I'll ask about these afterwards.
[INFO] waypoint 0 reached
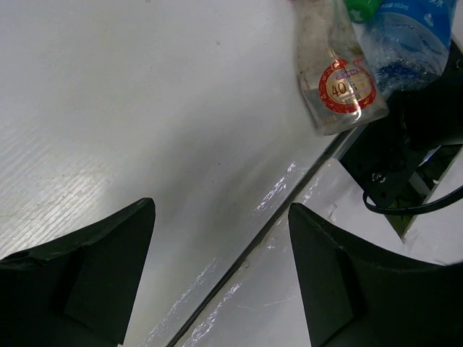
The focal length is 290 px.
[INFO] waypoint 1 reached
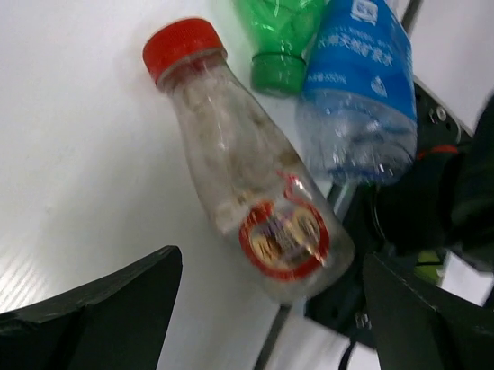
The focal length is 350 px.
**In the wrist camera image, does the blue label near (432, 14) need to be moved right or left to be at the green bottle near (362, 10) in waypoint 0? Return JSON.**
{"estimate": "left"}

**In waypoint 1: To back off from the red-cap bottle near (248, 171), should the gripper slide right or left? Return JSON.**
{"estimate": "right"}

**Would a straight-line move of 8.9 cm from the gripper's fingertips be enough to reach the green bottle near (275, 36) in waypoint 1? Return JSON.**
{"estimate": false}

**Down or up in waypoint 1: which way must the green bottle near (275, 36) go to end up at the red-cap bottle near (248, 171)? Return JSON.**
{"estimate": "down"}

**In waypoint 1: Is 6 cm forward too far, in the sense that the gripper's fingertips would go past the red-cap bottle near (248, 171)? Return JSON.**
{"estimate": true}

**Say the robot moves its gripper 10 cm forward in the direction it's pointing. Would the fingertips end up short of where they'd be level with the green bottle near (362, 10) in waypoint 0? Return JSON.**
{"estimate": true}

